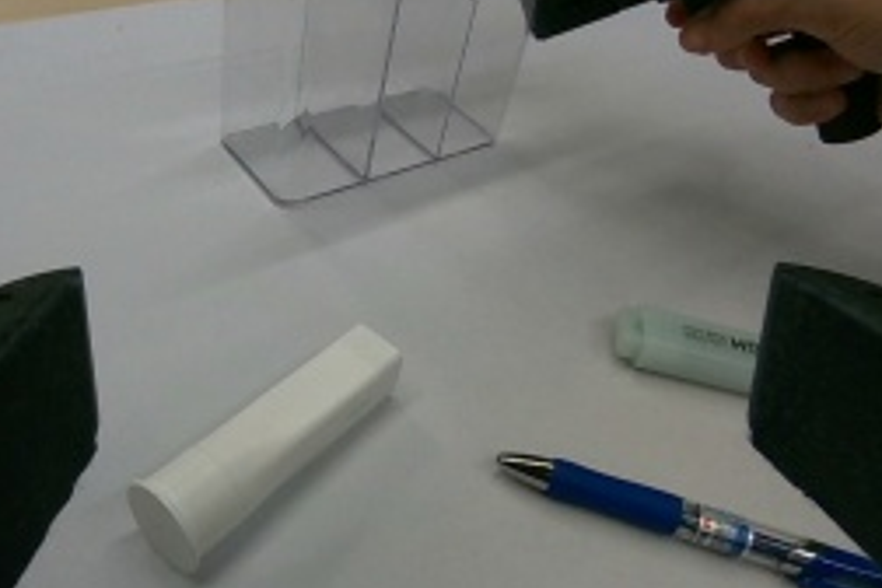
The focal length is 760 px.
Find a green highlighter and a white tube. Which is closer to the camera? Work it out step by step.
Green highlighter: at (680, 348), depth ≈ 26.9 cm
White tube: at (267, 439), depth ≈ 20.7 cm
Compare the depths: 20.7 < 26.9
Closer: white tube
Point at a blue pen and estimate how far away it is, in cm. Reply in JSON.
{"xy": [712, 526], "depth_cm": 22.0}
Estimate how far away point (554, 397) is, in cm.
26.2
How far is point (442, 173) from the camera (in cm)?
35.7
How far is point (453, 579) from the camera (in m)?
0.206
